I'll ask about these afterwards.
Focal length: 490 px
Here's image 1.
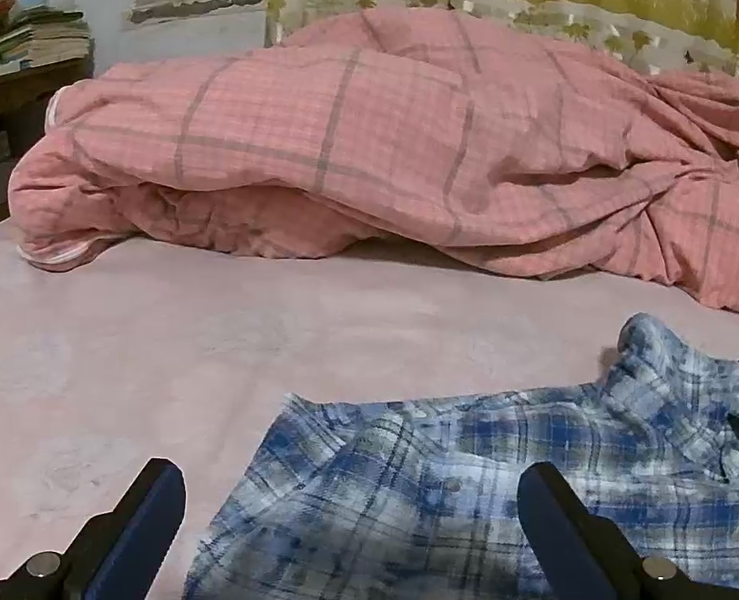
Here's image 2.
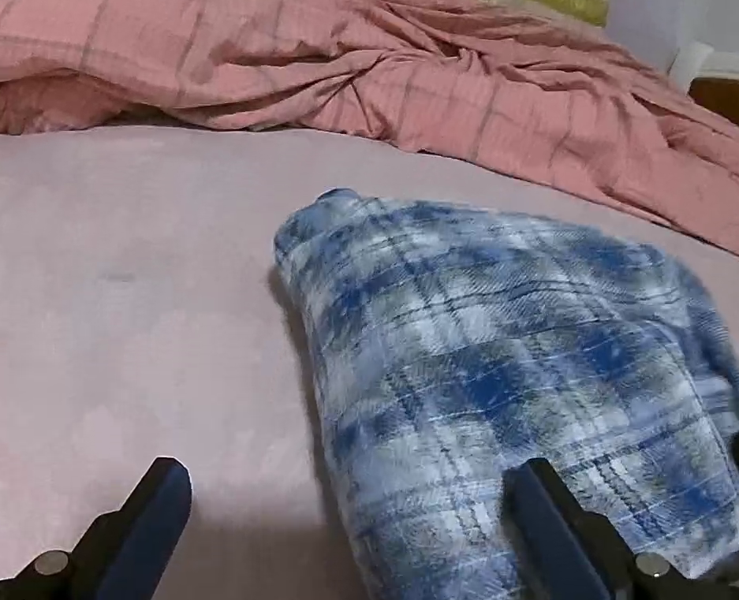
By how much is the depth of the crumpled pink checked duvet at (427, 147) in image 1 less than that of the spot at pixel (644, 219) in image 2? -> 9.6 inches
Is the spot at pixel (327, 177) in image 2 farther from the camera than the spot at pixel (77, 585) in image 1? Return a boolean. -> true
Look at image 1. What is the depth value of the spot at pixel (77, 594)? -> 2.3 inches
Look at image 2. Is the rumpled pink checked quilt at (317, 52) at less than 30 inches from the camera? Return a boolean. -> true
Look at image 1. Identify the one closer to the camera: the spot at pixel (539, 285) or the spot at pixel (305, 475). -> the spot at pixel (305, 475)
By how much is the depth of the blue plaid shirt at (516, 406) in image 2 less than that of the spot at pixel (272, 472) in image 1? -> 3.6 inches
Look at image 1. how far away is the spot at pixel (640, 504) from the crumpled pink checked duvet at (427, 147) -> 12.0 inches
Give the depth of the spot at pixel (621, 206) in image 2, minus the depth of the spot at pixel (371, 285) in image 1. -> 8.8 inches
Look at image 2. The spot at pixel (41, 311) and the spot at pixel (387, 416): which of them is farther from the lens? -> the spot at pixel (41, 311)
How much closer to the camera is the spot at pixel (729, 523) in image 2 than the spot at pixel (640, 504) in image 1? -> 4.0 inches
